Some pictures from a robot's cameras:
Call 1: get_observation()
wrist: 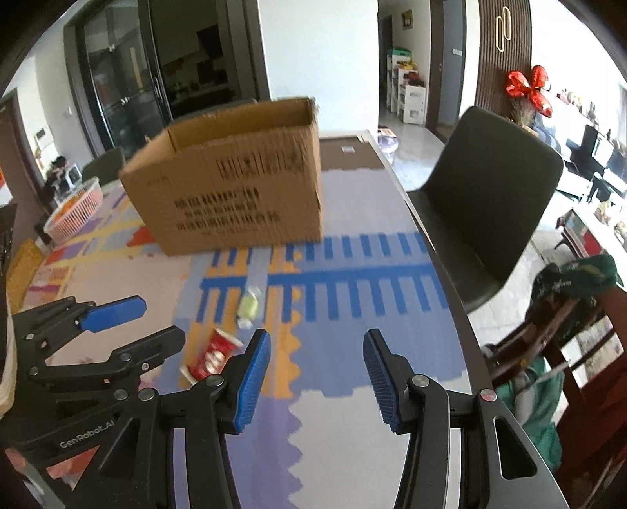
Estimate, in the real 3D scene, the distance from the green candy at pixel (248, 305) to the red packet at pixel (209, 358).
68 mm
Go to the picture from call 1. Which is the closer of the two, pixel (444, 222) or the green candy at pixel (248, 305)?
The green candy at pixel (248, 305)
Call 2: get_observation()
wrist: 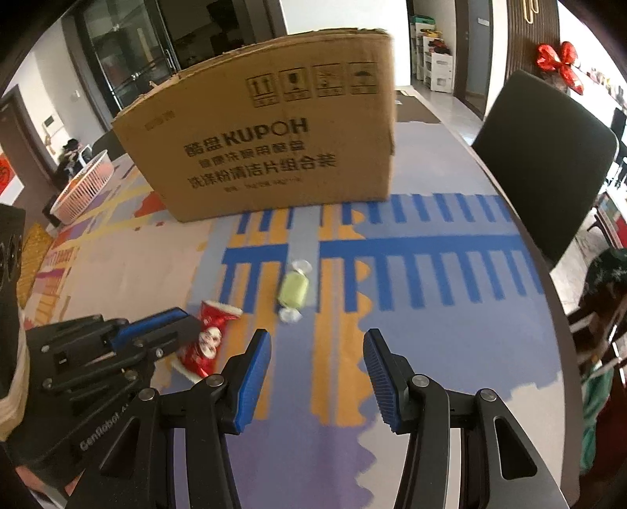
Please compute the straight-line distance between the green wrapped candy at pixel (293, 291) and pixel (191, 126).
148 mm
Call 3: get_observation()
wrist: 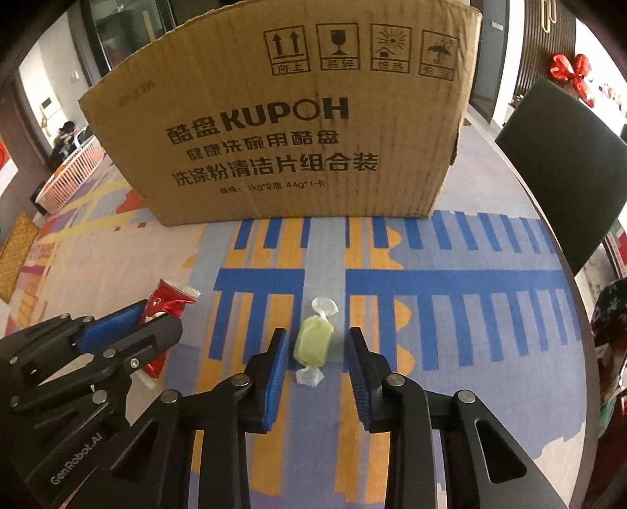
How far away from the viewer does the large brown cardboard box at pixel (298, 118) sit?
101 mm
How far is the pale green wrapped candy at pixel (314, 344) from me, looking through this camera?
118 mm
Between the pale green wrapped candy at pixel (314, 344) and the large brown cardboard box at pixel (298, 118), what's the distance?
114 mm
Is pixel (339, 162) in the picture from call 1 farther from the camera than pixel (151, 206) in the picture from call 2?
Yes
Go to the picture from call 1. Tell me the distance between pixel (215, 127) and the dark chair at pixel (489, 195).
614 mm
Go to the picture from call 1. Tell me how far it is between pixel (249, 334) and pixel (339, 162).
372 mm
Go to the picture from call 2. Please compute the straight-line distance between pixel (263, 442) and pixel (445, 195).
258 mm
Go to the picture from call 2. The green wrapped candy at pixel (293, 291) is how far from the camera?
166 mm
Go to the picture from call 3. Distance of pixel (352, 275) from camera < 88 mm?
No
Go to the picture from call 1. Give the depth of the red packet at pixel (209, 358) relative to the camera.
191 mm
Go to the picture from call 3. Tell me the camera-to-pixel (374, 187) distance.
141 mm
